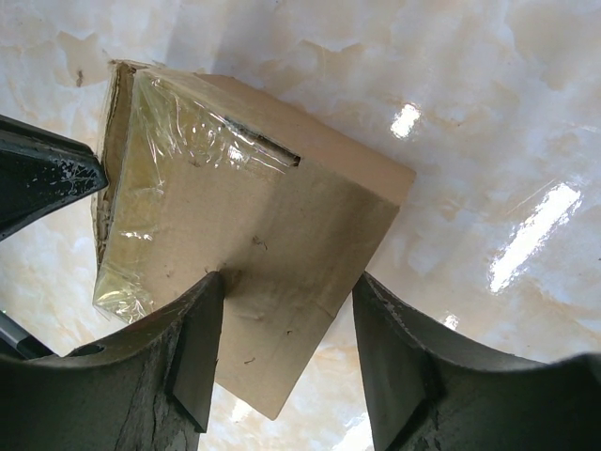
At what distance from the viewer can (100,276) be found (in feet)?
0.55

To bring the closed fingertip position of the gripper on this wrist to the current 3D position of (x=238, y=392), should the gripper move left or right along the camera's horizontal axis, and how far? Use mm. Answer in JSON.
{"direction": "left", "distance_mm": 24}

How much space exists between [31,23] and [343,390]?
0.28 metres

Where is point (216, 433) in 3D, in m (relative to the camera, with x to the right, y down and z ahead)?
(-0.062, 0.151, 0.268)

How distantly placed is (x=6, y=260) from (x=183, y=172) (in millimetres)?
258

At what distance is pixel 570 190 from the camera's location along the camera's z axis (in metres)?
0.14

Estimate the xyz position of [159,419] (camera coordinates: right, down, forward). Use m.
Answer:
(-0.029, 0.040, 0.076)

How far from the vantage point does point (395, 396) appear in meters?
0.09

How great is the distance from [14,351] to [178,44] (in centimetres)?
31.9

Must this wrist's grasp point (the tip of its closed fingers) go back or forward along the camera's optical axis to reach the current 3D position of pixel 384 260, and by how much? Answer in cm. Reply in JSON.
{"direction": "forward", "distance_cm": 3.3}

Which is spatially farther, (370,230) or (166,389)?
(370,230)

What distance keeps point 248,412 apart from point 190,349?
17.9 cm

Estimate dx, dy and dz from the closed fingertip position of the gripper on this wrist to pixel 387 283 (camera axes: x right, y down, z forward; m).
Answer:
(0.047, 0.007, 0.036)

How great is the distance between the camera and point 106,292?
0.555ft

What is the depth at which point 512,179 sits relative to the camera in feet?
0.50

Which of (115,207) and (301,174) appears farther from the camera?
(115,207)

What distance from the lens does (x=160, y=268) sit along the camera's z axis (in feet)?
0.51

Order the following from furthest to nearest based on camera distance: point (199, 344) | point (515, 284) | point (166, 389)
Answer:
point (515, 284), point (199, 344), point (166, 389)

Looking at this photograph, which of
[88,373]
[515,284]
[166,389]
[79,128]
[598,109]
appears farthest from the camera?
[79,128]

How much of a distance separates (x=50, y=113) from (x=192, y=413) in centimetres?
22.2

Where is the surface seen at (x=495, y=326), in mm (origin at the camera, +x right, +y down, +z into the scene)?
(92, 46, 172)

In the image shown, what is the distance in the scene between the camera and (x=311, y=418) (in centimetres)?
23.0

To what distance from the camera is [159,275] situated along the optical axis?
0.16 m

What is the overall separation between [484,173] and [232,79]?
12.2 cm

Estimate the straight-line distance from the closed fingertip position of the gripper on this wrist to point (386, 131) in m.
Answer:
0.08

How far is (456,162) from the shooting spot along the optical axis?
15.7 cm

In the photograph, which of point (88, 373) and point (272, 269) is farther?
point (272, 269)
